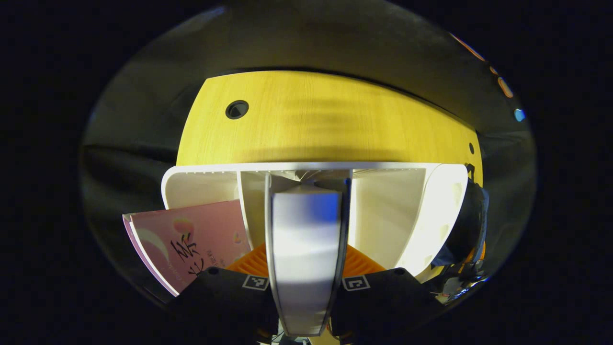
the white book at (306, 239) distance to camera (metres): 0.062
depth reading for the shelf at (397, 215) (metres): 0.154
the surface at (419, 170) vs the surface at (357, 239) farther: surface at (357, 239)
farther from viewpoint the surface at (323, 247) vs the surface at (244, 91): surface at (244, 91)
